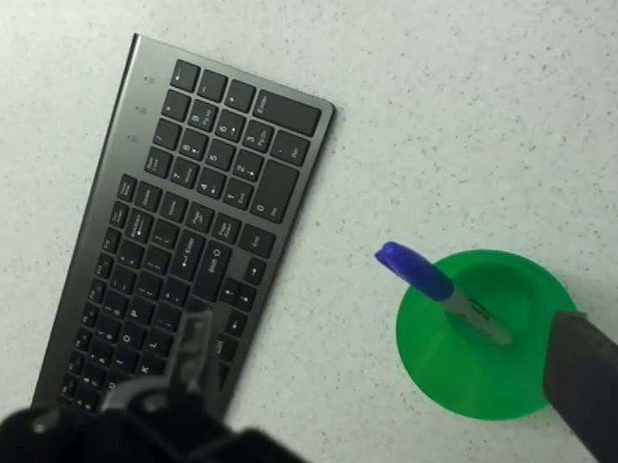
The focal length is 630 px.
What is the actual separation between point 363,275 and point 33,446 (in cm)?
29.7

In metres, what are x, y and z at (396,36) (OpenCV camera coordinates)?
(0.049, -0.110, 0.365)

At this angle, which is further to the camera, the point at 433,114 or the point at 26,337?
the point at 26,337

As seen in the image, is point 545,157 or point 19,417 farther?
point 545,157

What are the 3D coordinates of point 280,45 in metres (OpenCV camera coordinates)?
(-0.018, -0.113, 0.386)

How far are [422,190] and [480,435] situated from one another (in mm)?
148

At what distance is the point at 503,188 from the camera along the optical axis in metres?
0.356

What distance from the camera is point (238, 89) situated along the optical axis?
379 millimetres

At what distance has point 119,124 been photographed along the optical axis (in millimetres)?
402

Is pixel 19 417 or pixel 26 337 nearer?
pixel 19 417

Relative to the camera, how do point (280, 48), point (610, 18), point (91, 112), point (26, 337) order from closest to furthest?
1. point (610, 18)
2. point (280, 48)
3. point (91, 112)
4. point (26, 337)

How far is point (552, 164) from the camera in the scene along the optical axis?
1.142ft

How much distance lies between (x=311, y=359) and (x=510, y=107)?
18.9 centimetres

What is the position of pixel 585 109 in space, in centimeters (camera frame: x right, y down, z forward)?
(14.2, -6.3, 34.1)

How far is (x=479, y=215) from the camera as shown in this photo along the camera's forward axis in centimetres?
36.1

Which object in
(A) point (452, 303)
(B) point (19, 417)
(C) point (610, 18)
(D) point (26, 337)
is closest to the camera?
(B) point (19, 417)

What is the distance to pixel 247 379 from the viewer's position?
1.356 feet

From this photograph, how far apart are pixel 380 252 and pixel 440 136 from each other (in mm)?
127

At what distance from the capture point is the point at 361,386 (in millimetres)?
390

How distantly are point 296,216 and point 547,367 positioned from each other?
0.780 ft

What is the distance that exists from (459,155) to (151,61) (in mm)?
195

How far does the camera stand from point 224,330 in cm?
40.4

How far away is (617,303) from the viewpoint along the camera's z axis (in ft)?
1.132
